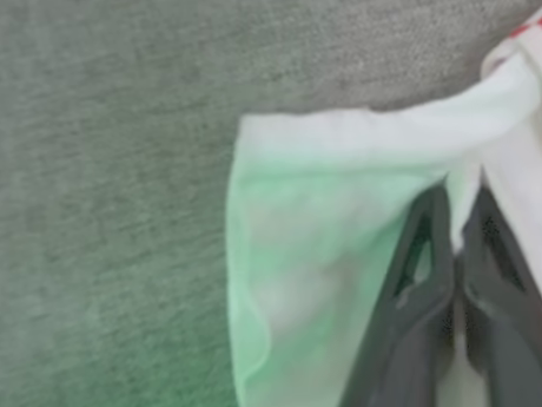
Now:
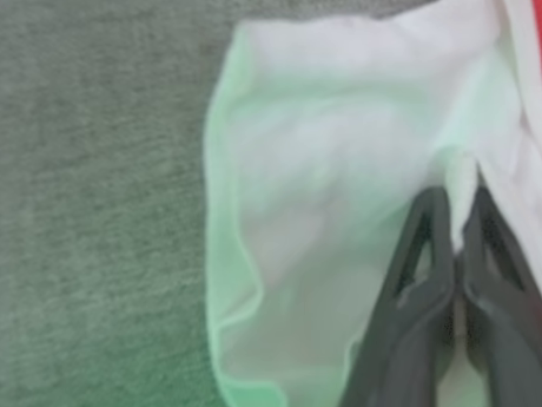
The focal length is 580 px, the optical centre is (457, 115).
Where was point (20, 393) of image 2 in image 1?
out of view
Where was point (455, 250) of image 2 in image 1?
on the gripper
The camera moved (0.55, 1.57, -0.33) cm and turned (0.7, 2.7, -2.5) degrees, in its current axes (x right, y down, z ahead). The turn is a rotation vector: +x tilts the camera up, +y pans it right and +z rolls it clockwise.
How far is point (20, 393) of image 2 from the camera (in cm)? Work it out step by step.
Same point in image 1: out of view, so can't triangulate
Estimated depth ≈ 9.2 cm
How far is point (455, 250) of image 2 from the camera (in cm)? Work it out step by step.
Same point in image 1: it moves with the camera, so can't triangulate
Estimated depth ≈ 8.7 cm
